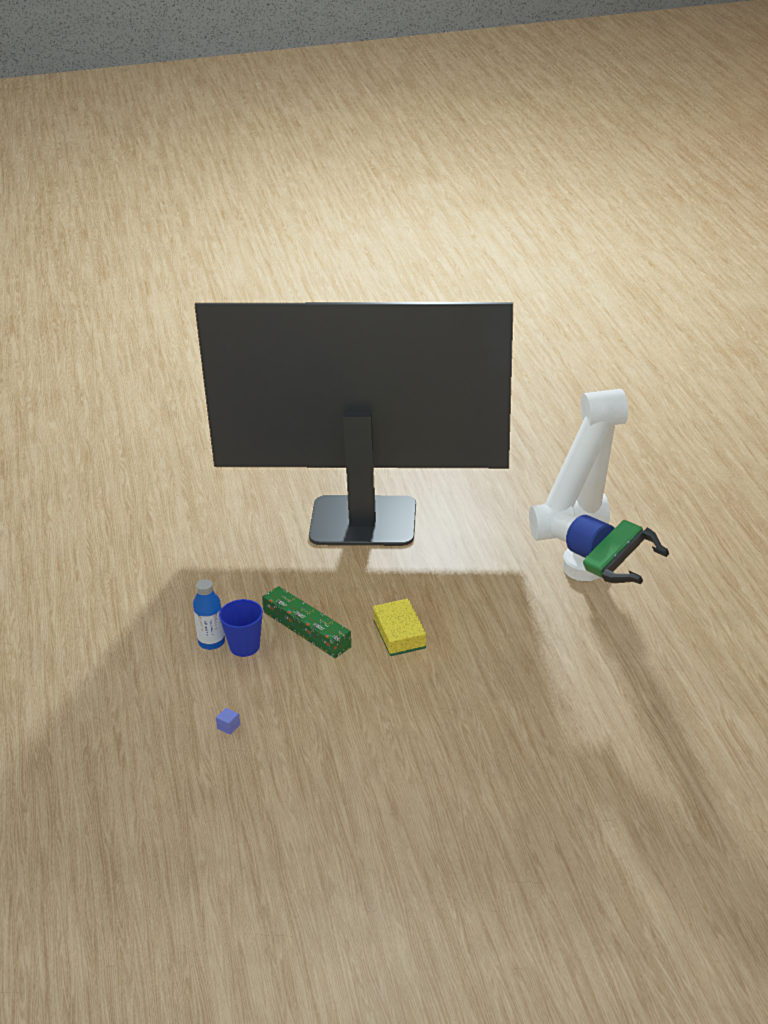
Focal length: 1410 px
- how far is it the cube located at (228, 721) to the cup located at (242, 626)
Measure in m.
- 0.20 m.
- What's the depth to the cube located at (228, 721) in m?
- 2.46 m.
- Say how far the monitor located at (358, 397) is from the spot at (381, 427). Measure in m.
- 0.08 m.
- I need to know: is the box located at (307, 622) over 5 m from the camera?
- No.
